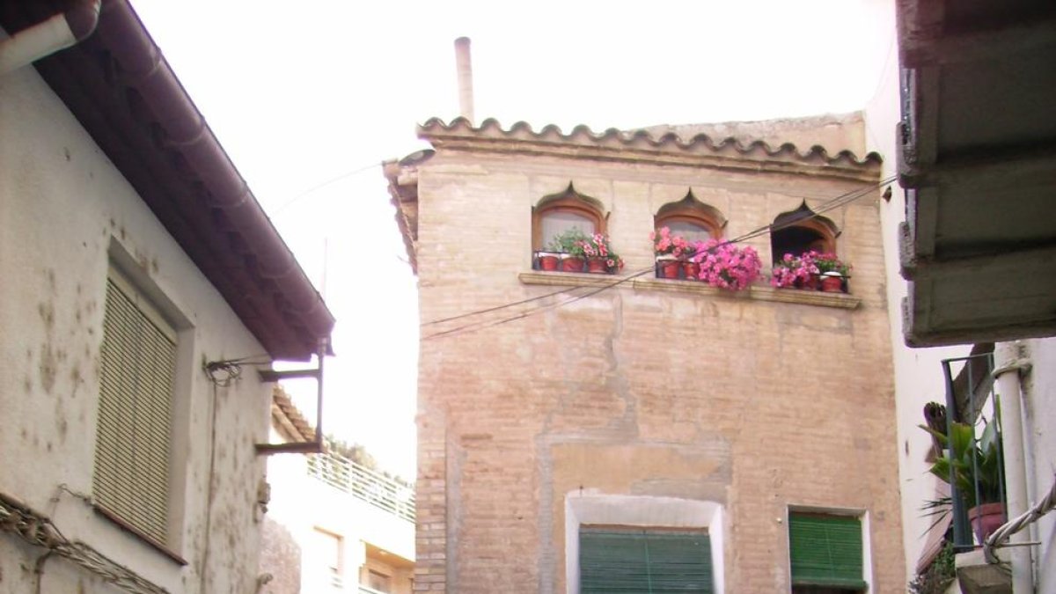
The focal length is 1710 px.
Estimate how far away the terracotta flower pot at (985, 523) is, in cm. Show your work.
Endpoints: (971, 527), (1006, 515)
True size ≈ 20.2 cm
Apparent size = √((1006 - 971)² + (527 - 515)²) = 37 px
Depth = focal length × true size / apparent size = 1710 × 20.2 / 37 = 933.6 cm
